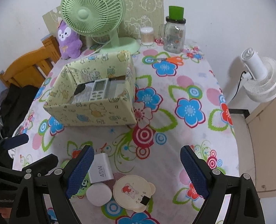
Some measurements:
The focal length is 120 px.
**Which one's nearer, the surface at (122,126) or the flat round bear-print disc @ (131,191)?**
The flat round bear-print disc @ (131,191).

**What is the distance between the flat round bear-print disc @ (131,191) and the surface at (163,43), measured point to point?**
Approx. 0.543 m.

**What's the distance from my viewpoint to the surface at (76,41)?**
Approx. 0.424 m.

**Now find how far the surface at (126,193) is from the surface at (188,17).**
Approx. 0.652 m.

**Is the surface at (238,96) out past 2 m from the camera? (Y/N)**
N.

